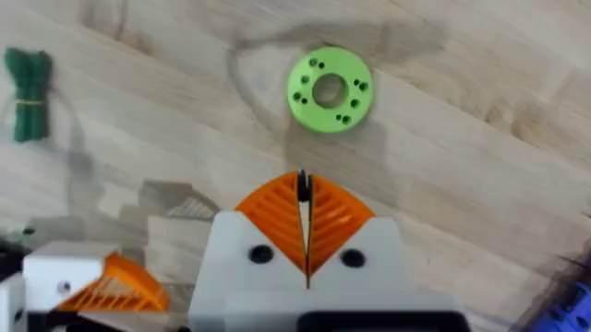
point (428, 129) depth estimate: 378 millimeters
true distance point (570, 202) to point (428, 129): 201 millimeters
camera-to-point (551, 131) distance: 380 millimeters
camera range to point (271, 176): 394 millimeters
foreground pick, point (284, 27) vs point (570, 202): point (284, 27)
